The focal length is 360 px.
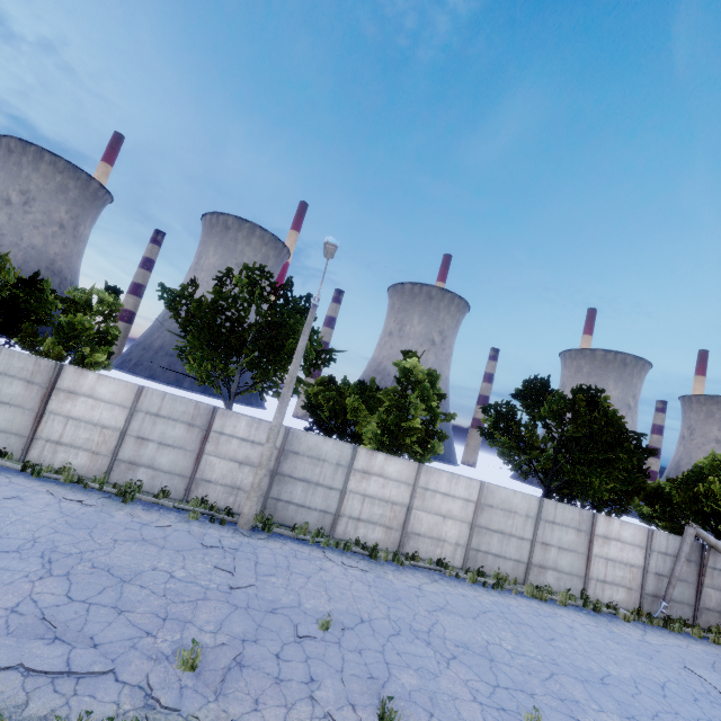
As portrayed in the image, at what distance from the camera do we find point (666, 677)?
1089 cm

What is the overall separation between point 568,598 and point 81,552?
54.9 feet

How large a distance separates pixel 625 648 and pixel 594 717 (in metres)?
5.81

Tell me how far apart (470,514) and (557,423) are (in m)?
7.27

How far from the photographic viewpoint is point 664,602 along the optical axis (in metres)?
16.0

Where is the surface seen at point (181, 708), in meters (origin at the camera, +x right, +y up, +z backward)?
(-2.69, -5.23, -5.42)

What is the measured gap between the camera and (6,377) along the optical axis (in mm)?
13070

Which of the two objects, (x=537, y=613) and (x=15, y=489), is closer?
(x=15, y=489)

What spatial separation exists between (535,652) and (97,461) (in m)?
15.7

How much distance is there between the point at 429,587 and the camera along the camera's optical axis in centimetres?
1244

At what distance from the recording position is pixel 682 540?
55.4 feet

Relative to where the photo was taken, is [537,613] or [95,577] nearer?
[95,577]

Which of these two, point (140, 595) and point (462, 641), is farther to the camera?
point (462, 641)

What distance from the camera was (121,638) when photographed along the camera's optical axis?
6.40 metres

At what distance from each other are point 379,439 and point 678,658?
13.0 metres

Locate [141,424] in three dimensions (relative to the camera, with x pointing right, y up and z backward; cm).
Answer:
(-835, -243, -1374)

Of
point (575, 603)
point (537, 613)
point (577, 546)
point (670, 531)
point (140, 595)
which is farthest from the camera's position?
point (670, 531)

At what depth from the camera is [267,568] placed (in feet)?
34.3

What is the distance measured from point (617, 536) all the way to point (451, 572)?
8719 mm

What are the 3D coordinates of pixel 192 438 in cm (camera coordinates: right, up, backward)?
(-653, -304, -1398)

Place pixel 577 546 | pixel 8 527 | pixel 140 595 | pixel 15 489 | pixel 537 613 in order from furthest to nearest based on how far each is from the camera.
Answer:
1. pixel 577 546
2. pixel 537 613
3. pixel 15 489
4. pixel 8 527
5. pixel 140 595

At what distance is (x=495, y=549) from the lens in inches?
608

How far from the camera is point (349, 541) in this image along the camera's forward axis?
1361 cm
